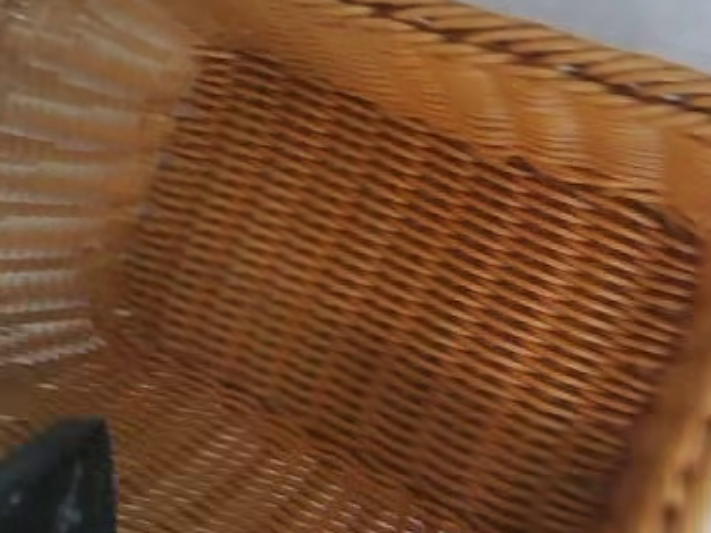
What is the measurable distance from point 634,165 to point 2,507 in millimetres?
213

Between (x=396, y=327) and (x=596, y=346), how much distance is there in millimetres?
70

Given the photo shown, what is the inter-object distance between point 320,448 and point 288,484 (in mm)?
19

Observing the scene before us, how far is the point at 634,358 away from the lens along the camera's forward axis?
11.56 inches

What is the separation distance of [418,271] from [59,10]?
5.77 inches

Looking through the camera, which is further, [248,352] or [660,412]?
[248,352]

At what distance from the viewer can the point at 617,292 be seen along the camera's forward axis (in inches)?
11.67

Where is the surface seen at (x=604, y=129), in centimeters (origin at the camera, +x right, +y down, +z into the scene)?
(6.5, -3.6, 25.0)

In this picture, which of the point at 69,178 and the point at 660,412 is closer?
the point at 660,412

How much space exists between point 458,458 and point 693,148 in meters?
0.139

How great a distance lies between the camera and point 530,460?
0.308 meters

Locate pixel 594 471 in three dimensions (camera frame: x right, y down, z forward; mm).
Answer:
(74, 64, 298)

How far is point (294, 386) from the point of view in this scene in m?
0.348

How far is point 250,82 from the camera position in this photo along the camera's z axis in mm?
361

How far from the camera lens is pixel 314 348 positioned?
13.58 inches

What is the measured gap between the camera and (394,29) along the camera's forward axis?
252 mm

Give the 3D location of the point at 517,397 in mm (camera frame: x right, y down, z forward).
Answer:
(52, 42, 310)

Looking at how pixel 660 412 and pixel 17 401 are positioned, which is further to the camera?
pixel 17 401

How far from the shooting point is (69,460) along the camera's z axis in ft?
0.364

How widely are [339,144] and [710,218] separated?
0.441 ft

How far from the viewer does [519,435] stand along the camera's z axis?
1.015ft
